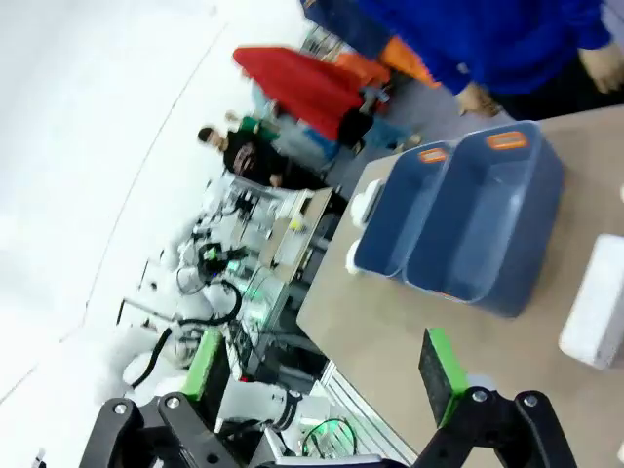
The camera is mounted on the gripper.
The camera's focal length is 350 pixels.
Prompt: which of the surface at column 392, row 425 and the surface at column 321, row 93 does the camera see from farther away
Response: surface at column 321, row 93

Prompt: i need the depth for the surface at column 64, row 199
Answer in metres. Leave out the unit.
Response: 4.17

Prompt: Now find how far the surface at column 46, row 74 is from the surface at column 321, row 93. Answer in metres. Leave out the unit.
Response: 4.41

Prompt: is the camera less than 8 m away from the surface at column 181, row 36
Response: Yep.

Prompt: I want to know how far the surface at column 64, row 199 is from the surface at column 385, row 409. Answer in metres. Leave out the unit.
Response: 5.23

Prompt: Which is farther from the spot the photo was taken from, the surface at column 385, row 409 or the surface at column 83, row 20?
Response: surface at column 83, row 20

